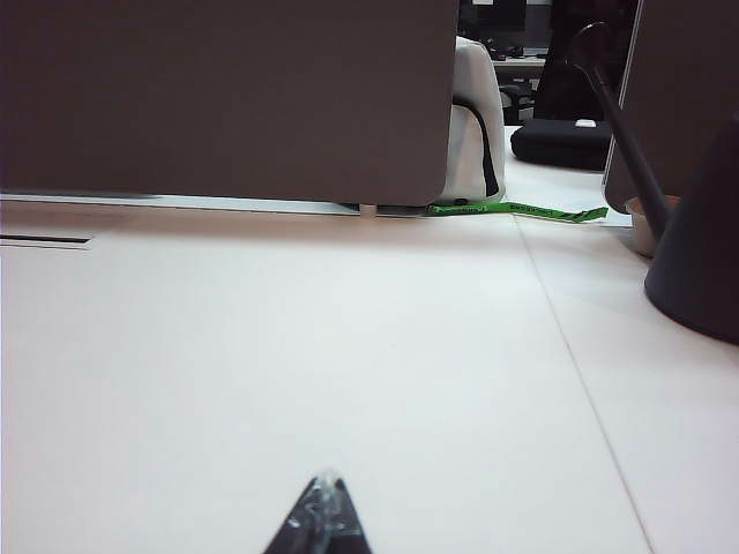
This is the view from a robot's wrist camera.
Does the gap between the lens and the white bag at column 476, row 144 exceed 60cm? True or false?

True

Are the camera and the spot at pixel column 34, row 369 separated by more than 16cm? True or false?

True

Need depth of the green strip at column 520, row 210 from the camera.

Approximately 73.7cm.

What depth would a depth sensor at the camera report for the spot at pixel column 628, row 94?

The depth is 63.4cm.

How far from the camera would you say the spot at pixel column 363, row 187 is?

68.7cm.

What depth does the camera see the spot at pixel column 505, row 218 at?

Its depth is about 71.6cm.

